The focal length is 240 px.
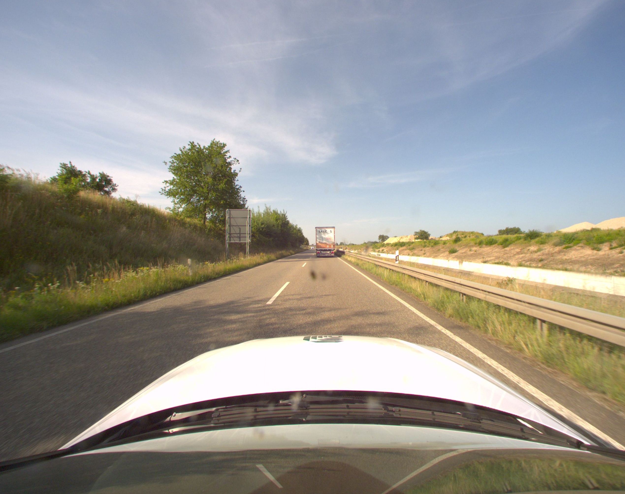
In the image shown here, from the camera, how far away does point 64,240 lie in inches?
403

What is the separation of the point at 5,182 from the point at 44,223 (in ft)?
6.27

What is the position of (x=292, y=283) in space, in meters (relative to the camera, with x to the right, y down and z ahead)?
(-0.86, 1.50, 10.12)

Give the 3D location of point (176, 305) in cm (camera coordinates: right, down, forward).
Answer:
(-373, 157, 667)

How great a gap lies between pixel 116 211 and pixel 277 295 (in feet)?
49.3

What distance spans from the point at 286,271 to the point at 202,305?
28.2 feet

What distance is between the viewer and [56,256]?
9402 millimetres

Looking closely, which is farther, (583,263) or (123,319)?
(583,263)

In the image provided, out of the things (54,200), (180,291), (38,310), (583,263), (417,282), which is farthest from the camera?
(583,263)

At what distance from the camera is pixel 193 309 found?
6150 millimetres

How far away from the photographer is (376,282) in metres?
9.93

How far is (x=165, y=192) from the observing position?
2693 cm

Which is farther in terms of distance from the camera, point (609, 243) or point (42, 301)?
point (609, 243)

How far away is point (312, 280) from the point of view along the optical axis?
10790mm

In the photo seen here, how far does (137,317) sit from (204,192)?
25.2 metres

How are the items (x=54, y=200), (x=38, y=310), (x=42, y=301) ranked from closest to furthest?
(x=38, y=310) → (x=42, y=301) → (x=54, y=200)

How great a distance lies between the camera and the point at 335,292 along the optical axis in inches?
308

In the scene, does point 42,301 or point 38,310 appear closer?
point 38,310

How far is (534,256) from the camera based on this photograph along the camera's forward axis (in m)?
46.8

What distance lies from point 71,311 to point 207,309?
2865 millimetres

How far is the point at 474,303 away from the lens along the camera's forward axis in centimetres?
488

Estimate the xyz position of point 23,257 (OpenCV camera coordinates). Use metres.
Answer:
(-9.57, 0.33, 8.22)

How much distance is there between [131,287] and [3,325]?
340 cm
